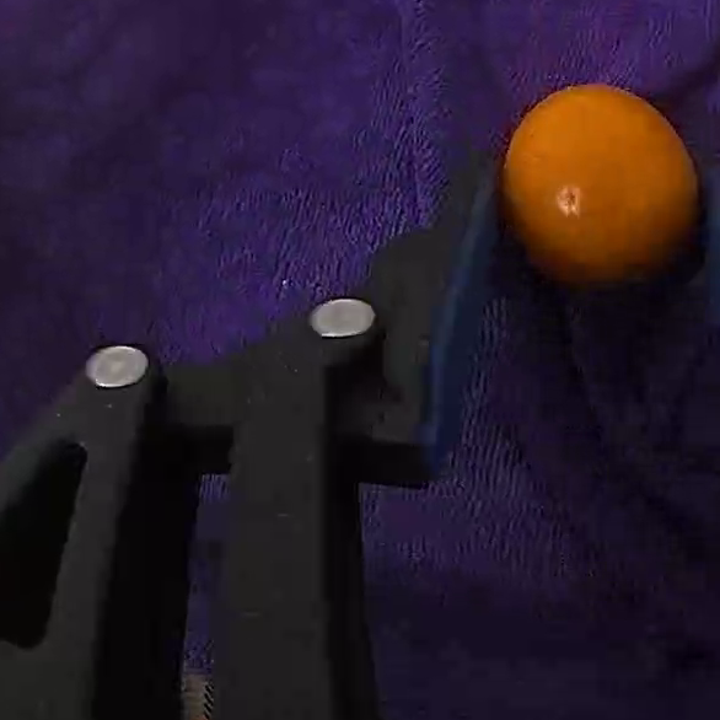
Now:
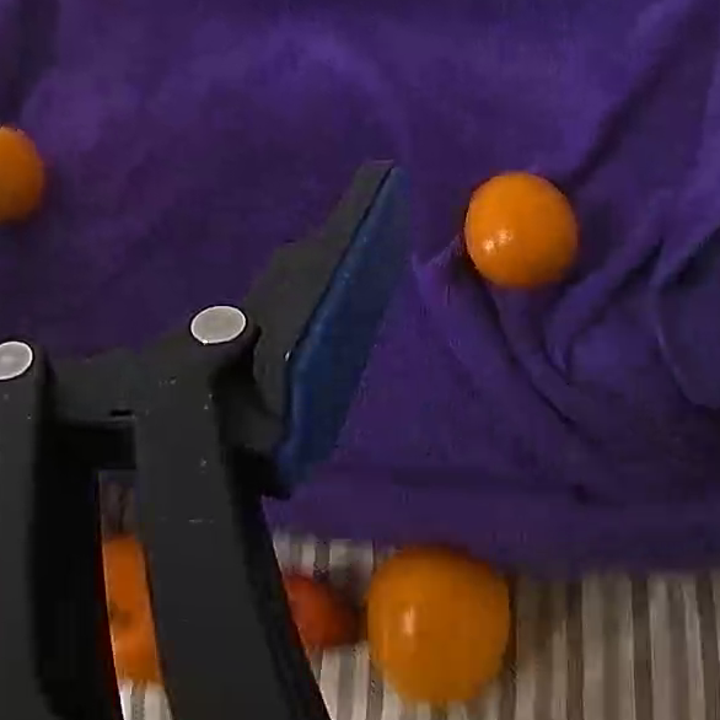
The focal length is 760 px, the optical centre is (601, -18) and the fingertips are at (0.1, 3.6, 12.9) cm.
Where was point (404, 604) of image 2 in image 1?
out of view
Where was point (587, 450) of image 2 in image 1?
[708, 577]
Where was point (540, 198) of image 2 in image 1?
[633, 125]
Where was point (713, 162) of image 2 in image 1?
out of view
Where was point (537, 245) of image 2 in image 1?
[631, 205]
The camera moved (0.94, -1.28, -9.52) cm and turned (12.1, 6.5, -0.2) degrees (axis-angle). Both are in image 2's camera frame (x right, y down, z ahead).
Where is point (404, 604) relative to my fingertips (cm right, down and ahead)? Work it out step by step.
Match in image 1: out of view, so can't triangulate
Depth by eye ≈ 11.6 cm
Right of the camera ≈ -4.1 cm
Down from the camera ≈ 13.1 cm
Offset = (right, down, depth) − fingertips = (-4.1, 13.1, 11.6) − (0.1, 3.6, 12.9) = (-4.2, 9.5, -1.3) cm
Would closing now pinch that exact spot? no
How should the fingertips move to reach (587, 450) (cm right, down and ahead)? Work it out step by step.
Match in image 1: (708, 577)
Lens distortion: too large to triangulate
Depth by eye ≈ 16.3 cm
Right of the camera ≈ -0.3 cm
Down from the camera ≈ 11.6 cm
Offset = (right, down, depth) − fingertips = (-0.3, 11.6, 16.3) − (0.1, 3.6, 12.9) = (-0.4, 8.0, 3.4) cm
Would closing now pinch that exact spot? no
